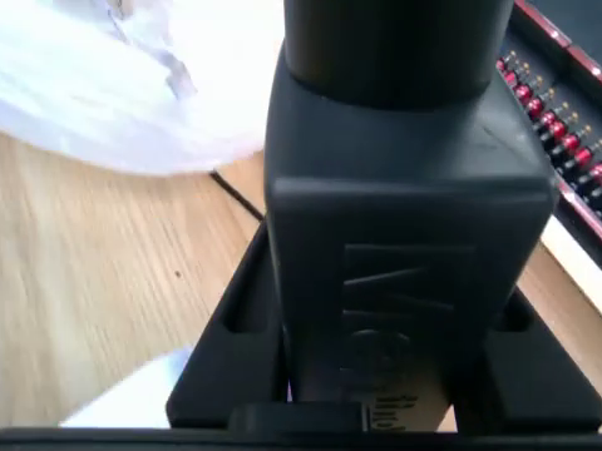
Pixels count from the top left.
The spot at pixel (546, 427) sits 6 cm from the camera.
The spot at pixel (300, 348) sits 7 cm from the camera.
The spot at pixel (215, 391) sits 7 cm from the camera.
